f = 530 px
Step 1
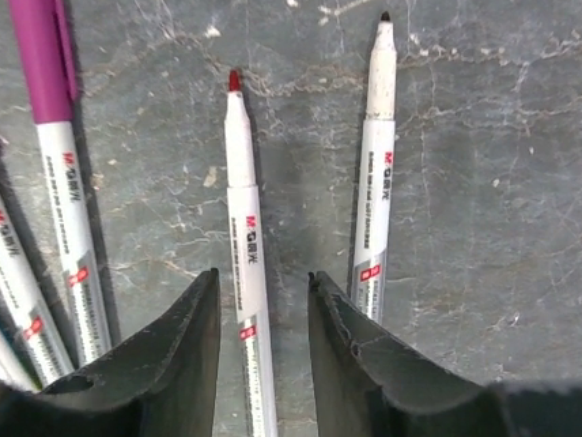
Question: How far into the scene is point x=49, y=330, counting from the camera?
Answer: Depth: 16.7 centimetres.

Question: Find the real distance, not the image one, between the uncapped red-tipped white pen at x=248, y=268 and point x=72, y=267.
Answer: It comes to 5.5 centimetres.

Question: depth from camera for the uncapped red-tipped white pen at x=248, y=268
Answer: About 16.9 centimetres.

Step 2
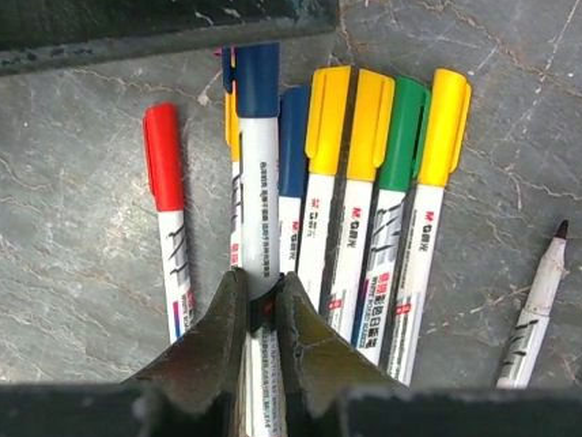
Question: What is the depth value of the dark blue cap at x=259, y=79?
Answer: Approximately 12.8 centimetres.

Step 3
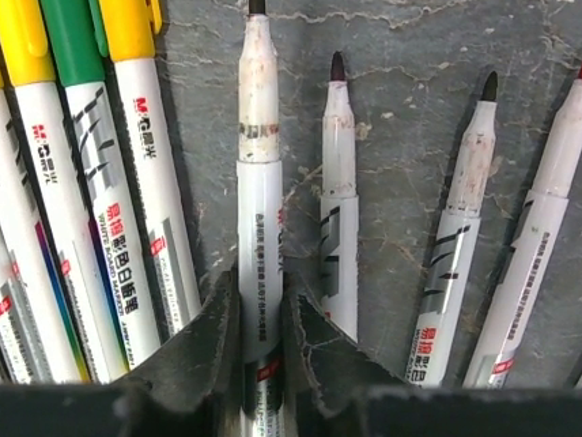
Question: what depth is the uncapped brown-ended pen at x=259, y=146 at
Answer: 11.0 centimetres or so.

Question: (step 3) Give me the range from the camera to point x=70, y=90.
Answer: Roughly 12.9 centimetres.

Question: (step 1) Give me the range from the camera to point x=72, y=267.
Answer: About 16.2 centimetres.

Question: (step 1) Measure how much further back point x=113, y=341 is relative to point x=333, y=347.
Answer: Close to 8.4 centimetres.

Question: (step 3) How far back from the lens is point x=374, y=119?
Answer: It's about 14.1 centimetres away.

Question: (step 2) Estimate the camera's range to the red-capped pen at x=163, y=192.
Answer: I'd say 20.6 centimetres.

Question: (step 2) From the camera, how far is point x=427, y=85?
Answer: I'd estimate 20.3 centimetres.

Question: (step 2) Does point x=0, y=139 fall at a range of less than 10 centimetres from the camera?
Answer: No

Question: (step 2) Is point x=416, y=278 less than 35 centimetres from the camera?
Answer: Yes

